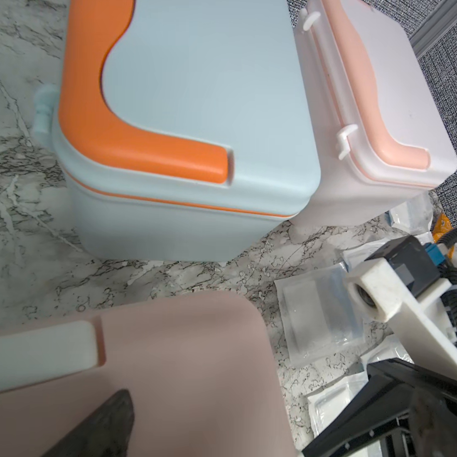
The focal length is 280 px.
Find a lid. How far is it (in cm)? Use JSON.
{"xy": [182, 105], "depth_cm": 13.5}
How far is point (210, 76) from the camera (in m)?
0.149
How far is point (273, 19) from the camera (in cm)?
19.0
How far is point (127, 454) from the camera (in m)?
0.091
